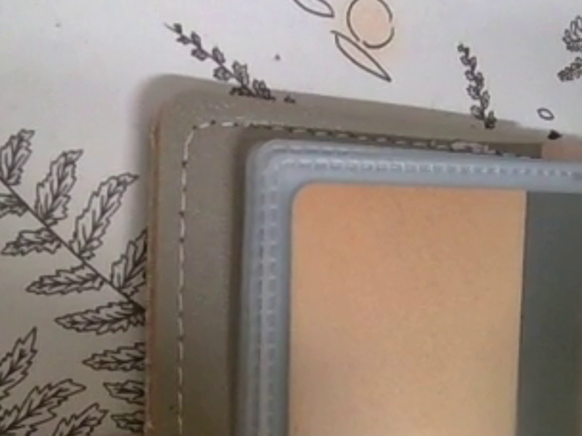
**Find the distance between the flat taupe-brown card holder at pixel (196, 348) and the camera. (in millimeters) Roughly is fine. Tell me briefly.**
It's roughly 89 millimeters from the lens.

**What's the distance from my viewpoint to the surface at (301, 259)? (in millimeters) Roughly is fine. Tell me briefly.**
I'd estimate 91 millimeters.

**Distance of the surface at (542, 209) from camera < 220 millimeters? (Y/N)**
Y

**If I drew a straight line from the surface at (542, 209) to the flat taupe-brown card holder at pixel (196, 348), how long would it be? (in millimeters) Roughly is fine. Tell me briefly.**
53 millimeters or so.

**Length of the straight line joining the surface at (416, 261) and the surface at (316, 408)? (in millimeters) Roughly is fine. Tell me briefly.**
It comes to 23 millimeters.

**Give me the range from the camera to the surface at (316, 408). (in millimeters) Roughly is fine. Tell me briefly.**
92 millimeters, roughly.

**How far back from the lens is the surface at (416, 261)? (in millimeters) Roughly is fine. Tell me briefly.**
Maybe 98 millimeters.

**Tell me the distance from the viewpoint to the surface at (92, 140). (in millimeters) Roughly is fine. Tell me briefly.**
Close to 88 millimeters.

